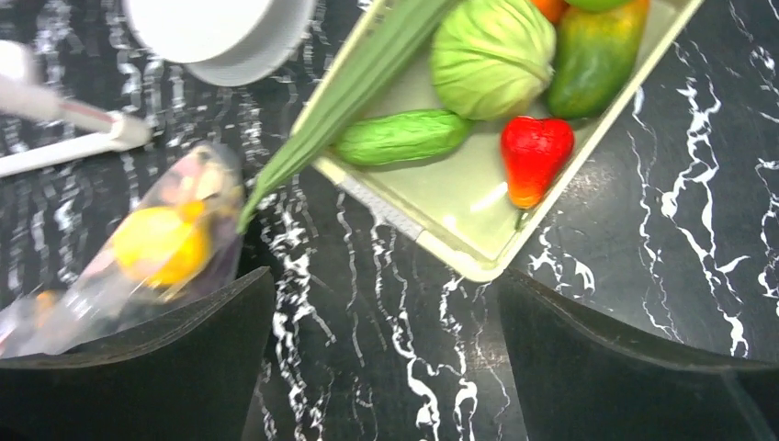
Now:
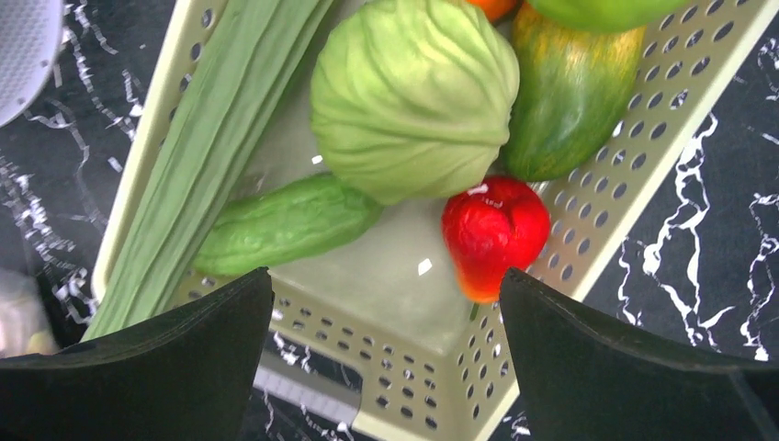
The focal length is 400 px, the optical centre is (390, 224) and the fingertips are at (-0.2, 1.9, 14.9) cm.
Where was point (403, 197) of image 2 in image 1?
[475, 102]
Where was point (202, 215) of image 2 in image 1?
[354, 100]
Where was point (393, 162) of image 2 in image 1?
[471, 71]
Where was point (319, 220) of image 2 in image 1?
[423, 127]
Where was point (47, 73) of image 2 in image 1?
[288, 53]
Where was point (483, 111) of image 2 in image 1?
[527, 46]
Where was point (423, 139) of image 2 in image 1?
[490, 56]
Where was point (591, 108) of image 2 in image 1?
[602, 60]
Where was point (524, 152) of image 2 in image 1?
[559, 93]
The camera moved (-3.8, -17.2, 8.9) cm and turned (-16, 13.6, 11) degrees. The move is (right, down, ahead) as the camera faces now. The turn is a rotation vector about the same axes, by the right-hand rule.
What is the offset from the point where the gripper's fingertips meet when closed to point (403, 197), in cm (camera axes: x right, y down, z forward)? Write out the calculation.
In image 1: (475, 102)
Lens distortion: small
With the camera's turn undone = (475, 102) rotated by (16, -13.6, -11) degrees = (344, -39)
Parallax in y = -39 - 197 = -236 px
Pixels from centre = -39 - 224 = -263 px
Depth = (focal length * move down - pixels from centre * move ahead) / parallax = (400 * (-17.2) - (-263) * 8.9) / (-236) = (-6880 - (-2340.7)) / (-236) = -4539.3 / (-236) = 19.2 cm
Right of the camera = (x - centre x) * depth / focal length = (403 - 390) * 19.2 / 400 = 0.6 cm
Down from the camera = (y - centre y) * depth / focal length = (197 - 224) * 19.2 / 400 = -1.3 cm
From the fingertips = (right, down, depth) - fingertips = (0.6, -1.3, 19.2) - (-0.2, 1.9, 14.9) = (0.8, -3.2, 4.3) cm
Between the fingers? no
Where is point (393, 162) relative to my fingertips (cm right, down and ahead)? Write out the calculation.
In image 1: (471, 71)
Lens distortion: small
With the camera's turn undone = (471, 71) rotated by (16, -13.6, -11) degrees = (333, -79)
Parallax in y = -79 - 162 = -241 px
Pixels from centre = -79 - 224 = -303 px
Depth = (focal length * move down - pixels from centre * move ahead) / parallax = (400 * (-17.2) - (-303) * 8.9) / (-241) = (-6880 - (-2696.7)) / (-241) = -4183.3 / (-241) = 17.4 cm
Right of the camera = (x - centre x) * depth / focal length = (393 - 390) * 17.4 / 400 = 0.1 cm
Down from the camera = (y - centre y) * depth / focal length = (162 - 224) * 17.4 / 400 = -2.7 cm
From the fingertips = (right, down, depth) - fingertips = (0.1, -2.7, 17.4) - (-0.2, 1.9, 14.9) = (0.3, -4.6, 2.5) cm
Between the fingers? no
